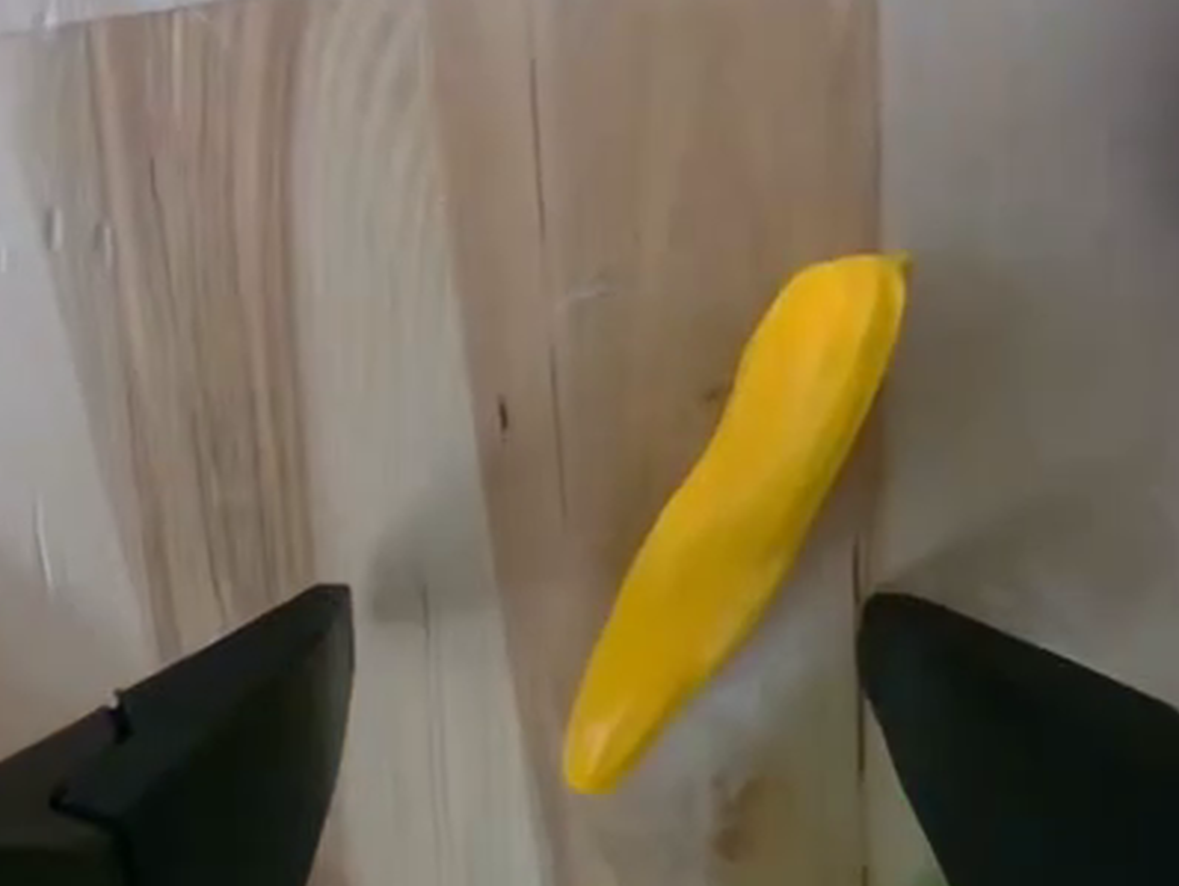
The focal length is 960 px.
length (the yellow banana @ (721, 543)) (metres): 0.07
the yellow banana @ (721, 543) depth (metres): 0.10
